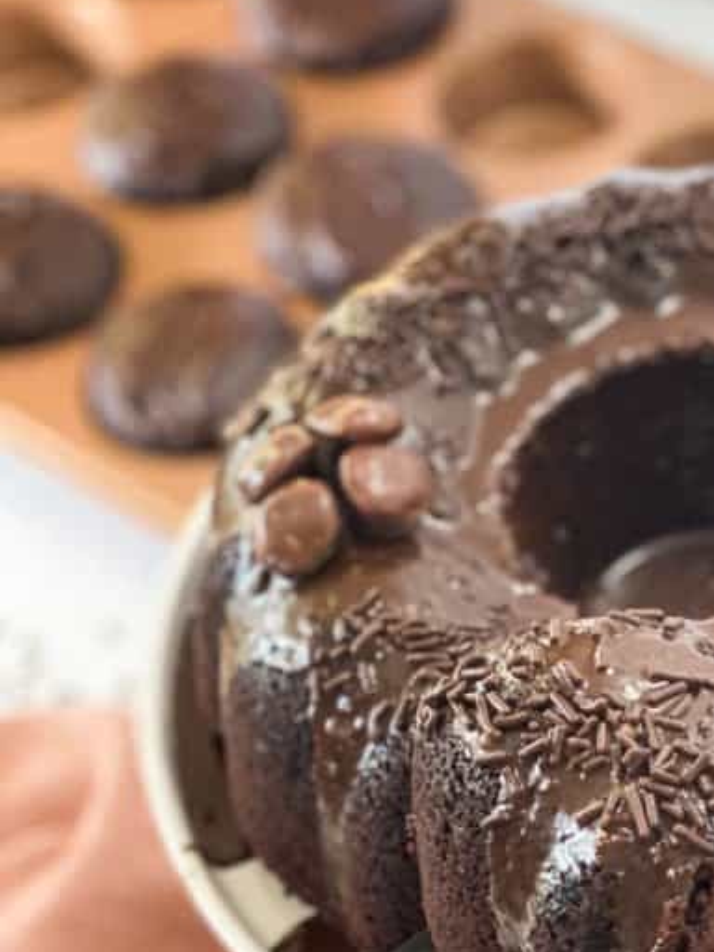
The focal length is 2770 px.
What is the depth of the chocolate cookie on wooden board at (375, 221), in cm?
83.9
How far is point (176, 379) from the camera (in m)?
0.800
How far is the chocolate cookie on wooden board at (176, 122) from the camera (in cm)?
86.9
